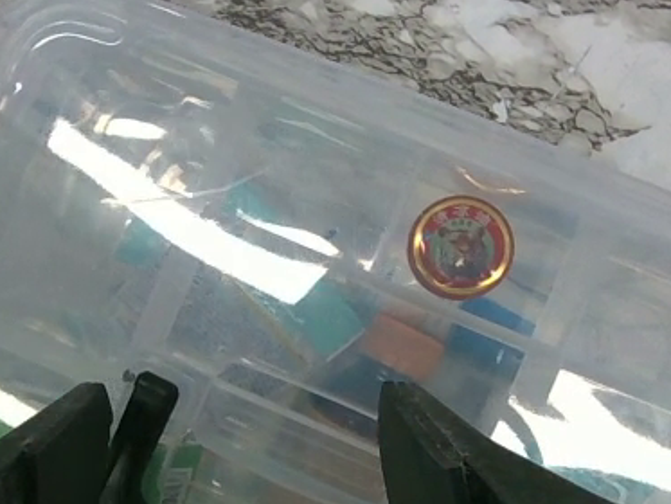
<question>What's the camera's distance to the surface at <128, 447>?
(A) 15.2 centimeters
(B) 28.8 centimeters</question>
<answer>A</answer>
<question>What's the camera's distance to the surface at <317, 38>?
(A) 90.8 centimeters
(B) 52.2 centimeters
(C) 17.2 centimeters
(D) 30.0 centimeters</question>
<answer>D</answer>
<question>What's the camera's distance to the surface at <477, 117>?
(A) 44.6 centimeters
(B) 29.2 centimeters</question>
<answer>B</answer>
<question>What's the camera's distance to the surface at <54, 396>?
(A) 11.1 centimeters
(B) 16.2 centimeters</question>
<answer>B</answer>
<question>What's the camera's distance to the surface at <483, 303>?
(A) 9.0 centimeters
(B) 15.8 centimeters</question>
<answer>B</answer>
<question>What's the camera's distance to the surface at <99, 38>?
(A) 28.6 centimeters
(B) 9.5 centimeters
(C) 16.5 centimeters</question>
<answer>C</answer>
